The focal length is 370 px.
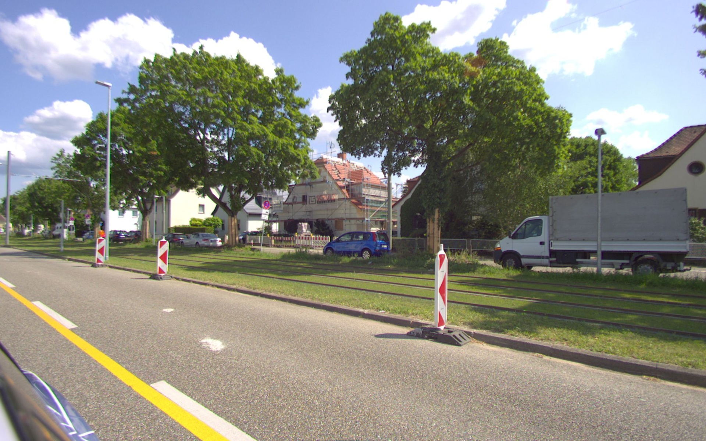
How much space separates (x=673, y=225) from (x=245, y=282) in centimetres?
1283

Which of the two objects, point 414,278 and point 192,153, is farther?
point 192,153

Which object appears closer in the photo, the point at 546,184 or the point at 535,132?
the point at 535,132

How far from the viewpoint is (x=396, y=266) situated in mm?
15386

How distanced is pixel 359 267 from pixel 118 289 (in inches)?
359

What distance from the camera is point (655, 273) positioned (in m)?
10.2

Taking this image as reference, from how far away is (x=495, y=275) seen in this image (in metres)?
12.6

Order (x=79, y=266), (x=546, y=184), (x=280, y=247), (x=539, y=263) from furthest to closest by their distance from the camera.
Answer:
(x=280, y=247) > (x=546, y=184) > (x=79, y=266) > (x=539, y=263)

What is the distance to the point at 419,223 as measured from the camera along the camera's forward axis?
1179 inches

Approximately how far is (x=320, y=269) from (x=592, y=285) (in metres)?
9.20

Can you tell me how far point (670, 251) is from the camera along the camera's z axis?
1111 centimetres

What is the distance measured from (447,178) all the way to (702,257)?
38.7 ft

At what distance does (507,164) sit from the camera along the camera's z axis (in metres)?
14.2

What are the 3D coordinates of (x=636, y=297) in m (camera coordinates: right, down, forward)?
(6.78, 1.78, 8.61)

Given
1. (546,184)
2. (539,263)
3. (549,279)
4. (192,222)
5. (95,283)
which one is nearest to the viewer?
(95,283)

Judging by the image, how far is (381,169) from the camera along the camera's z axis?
63.2 ft

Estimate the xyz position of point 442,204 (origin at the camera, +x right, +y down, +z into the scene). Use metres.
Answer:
(4.25, -0.62, 16.49)

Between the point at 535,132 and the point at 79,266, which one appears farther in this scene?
the point at 79,266

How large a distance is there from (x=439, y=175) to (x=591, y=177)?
2922 centimetres

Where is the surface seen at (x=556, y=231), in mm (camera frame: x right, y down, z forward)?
(7457, 417, 13100)

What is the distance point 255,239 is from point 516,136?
1260 inches

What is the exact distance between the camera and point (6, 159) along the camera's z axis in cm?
4011

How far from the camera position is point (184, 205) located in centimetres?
6210
